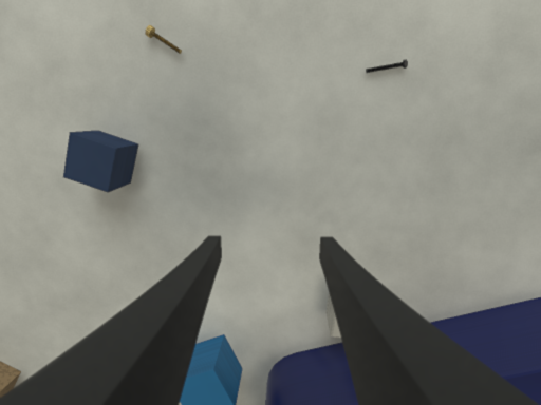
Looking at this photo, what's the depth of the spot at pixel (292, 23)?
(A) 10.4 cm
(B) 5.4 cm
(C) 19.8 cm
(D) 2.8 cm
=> (C) 19.8 cm
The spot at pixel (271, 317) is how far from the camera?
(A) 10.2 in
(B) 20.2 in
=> (A) 10.2 in
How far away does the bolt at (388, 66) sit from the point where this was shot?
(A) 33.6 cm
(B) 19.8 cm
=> (B) 19.8 cm
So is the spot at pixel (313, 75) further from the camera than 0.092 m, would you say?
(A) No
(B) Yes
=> (B) Yes
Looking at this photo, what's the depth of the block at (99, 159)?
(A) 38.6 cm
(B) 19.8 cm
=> (B) 19.8 cm
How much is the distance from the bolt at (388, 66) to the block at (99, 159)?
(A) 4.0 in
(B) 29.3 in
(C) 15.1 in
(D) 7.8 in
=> (D) 7.8 in
